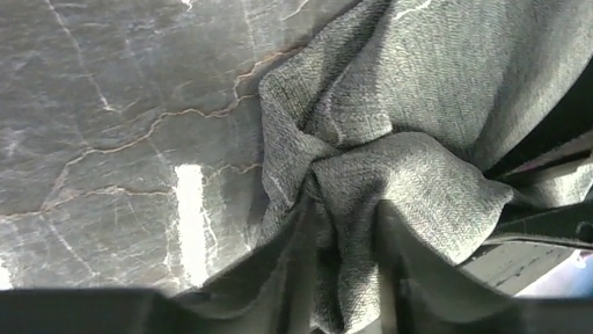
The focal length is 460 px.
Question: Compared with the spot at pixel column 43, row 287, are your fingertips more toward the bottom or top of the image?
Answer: The fingertips are nearer the top of the image than the spot at pixel column 43, row 287.

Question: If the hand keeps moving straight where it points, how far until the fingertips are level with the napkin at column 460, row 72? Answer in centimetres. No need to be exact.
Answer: The napkin at column 460, row 72 lies ahead of the gripper tips, along the gripper axis, by 6 centimetres.

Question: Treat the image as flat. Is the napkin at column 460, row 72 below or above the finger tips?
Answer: In the image, the napkin at column 460, row 72 is above the finger tips.

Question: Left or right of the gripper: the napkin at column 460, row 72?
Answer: Relative to the gripper, the napkin at column 460, row 72 is on the right.

